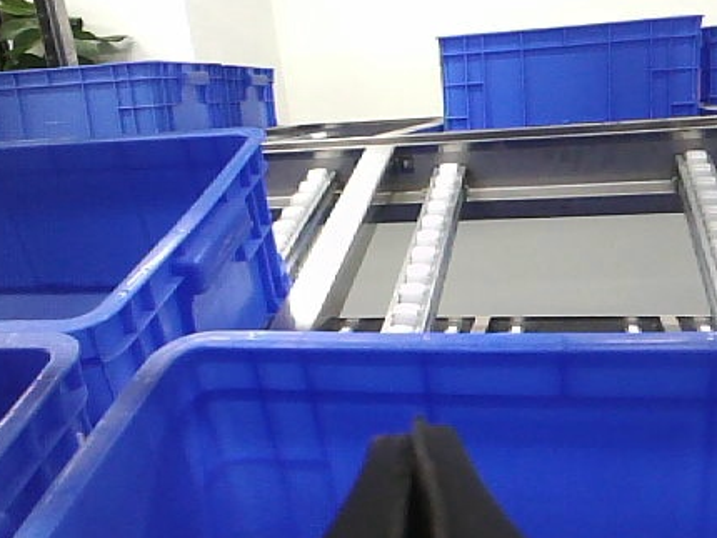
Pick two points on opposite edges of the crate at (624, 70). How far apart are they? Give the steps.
Actual size ≈ 37.1 cm
Opposite edges: (444, 82), (699, 65)
Size in pixels = sqrt((699 - 444)^2 + (82 - 65)^2) = 256 px
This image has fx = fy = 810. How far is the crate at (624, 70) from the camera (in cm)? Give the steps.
Depth = focal length * actual size / size in pixels = 810 * 37.1 / 256 = 117.4 cm
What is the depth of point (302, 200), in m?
0.937
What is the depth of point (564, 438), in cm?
41.5
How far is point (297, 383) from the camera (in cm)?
42.9
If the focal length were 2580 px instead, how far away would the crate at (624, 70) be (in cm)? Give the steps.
Depth = focal length * actual size / size in pixels = 2580 * 37.1 / 256 = 373.9 cm
